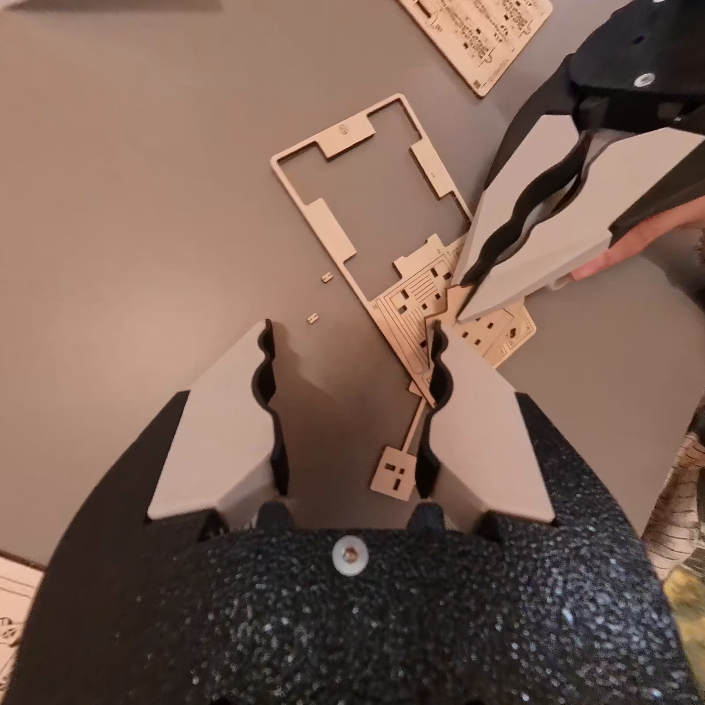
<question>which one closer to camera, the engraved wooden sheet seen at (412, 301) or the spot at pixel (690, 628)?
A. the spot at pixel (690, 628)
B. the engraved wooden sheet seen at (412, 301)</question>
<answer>B</answer>
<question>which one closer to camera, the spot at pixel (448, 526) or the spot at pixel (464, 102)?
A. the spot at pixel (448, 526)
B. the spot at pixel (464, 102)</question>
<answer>A</answer>
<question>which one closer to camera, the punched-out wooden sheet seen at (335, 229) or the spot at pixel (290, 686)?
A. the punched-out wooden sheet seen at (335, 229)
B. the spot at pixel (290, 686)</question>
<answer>B</answer>
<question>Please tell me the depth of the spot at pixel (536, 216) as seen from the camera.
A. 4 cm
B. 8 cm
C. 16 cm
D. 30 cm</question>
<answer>C</answer>
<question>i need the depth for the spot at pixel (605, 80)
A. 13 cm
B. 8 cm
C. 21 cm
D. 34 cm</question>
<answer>A</answer>
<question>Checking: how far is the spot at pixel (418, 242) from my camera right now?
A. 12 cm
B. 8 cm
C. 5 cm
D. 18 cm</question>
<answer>D</answer>
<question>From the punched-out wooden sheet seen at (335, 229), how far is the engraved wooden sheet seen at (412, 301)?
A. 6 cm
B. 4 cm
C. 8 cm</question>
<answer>A</answer>
